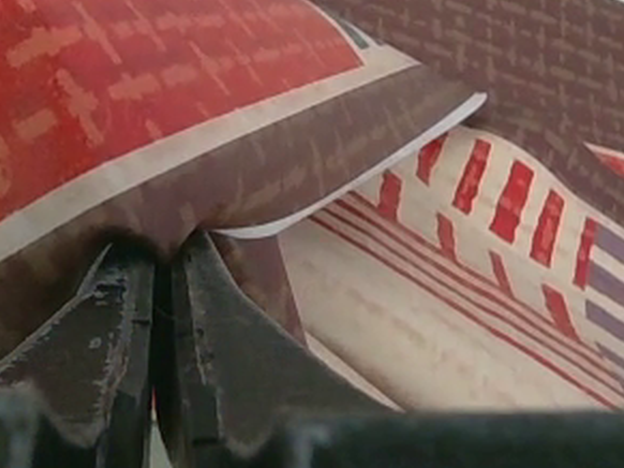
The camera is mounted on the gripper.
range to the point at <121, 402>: 7.4 cm
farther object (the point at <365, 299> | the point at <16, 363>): The point at <365, 299>
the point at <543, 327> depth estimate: 31.2 cm
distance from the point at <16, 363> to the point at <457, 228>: 24.4 cm
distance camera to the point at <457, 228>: 31.3 cm
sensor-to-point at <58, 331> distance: 9.2 cm
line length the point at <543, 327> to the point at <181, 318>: 23.3 cm
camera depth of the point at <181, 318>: 9.9 cm
